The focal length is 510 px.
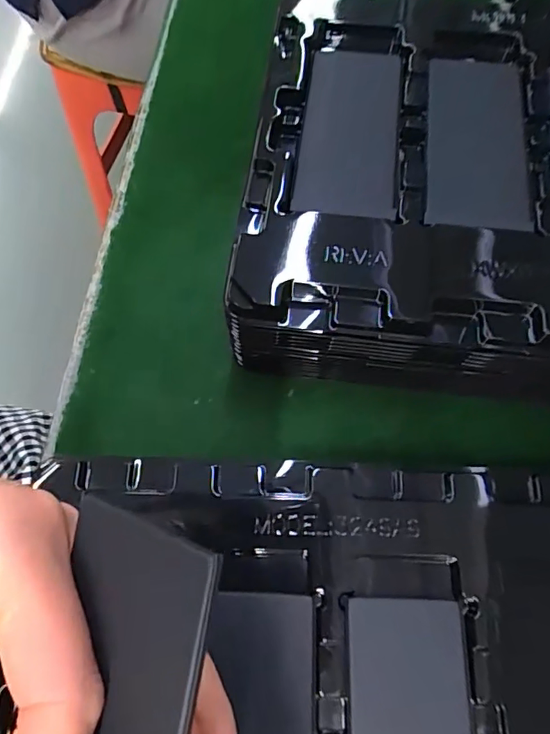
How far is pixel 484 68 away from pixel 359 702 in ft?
1.02

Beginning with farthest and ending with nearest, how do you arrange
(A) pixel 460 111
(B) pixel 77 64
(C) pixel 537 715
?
(B) pixel 77 64
(A) pixel 460 111
(C) pixel 537 715

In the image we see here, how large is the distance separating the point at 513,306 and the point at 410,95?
0.13 m

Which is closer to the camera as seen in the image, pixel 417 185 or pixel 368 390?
pixel 417 185

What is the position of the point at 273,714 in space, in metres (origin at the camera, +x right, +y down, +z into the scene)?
(-0.001, 0.138, 0.203)

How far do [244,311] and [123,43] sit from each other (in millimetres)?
605

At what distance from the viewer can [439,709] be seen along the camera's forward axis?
20.5 centimetres

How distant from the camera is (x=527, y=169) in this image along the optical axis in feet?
0.81

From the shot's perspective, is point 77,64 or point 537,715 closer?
point 537,715

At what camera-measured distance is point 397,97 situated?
0.860 feet

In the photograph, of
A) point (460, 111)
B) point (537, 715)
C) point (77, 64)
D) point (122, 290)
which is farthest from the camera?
point (77, 64)

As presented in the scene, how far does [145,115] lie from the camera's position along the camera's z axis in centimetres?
34.6

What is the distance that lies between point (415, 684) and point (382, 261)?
0.576 ft

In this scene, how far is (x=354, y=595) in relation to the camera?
21.8 centimetres

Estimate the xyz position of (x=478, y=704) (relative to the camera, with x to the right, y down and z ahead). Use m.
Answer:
(0.081, 0.135, 0.205)

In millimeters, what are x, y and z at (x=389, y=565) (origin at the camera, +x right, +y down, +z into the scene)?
(49, 85, 221)

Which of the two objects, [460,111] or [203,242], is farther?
[203,242]

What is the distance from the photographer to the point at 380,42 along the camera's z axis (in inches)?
11.13

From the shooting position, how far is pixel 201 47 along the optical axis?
14.26 inches

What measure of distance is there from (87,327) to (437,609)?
22.5cm

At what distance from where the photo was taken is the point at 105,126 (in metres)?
0.86

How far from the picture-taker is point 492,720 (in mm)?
203

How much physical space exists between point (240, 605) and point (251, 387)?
10.7 centimetres
